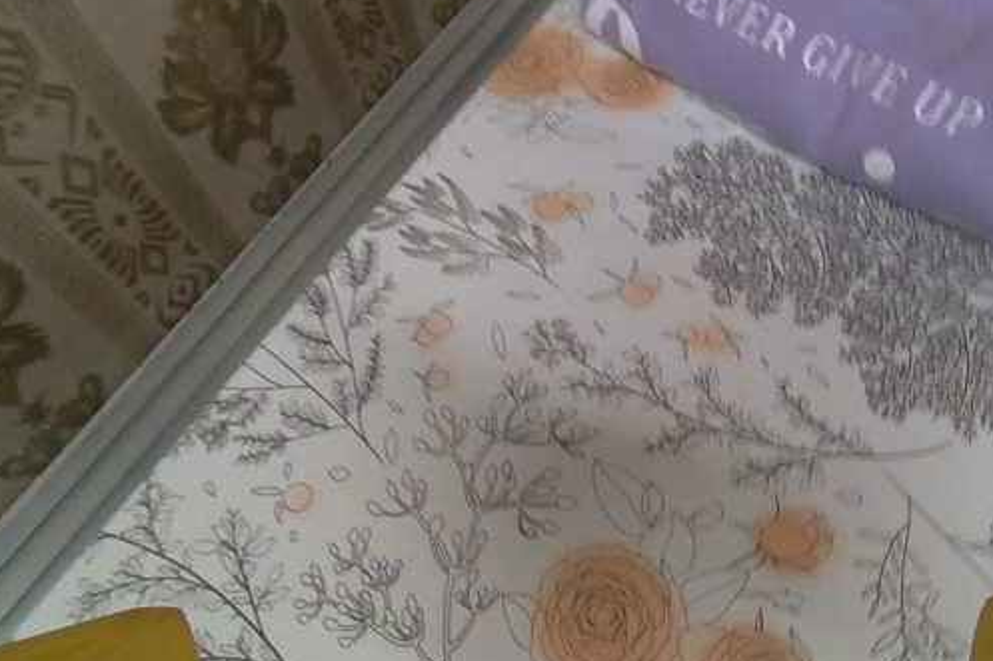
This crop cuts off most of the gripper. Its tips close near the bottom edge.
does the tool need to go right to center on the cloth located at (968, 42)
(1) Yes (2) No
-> (1)
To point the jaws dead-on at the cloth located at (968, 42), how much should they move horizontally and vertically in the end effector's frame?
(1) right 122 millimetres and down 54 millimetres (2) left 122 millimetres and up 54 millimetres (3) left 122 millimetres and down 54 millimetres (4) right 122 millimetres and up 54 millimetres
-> (4)
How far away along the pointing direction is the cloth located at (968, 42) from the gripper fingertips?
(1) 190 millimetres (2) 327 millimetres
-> (1)
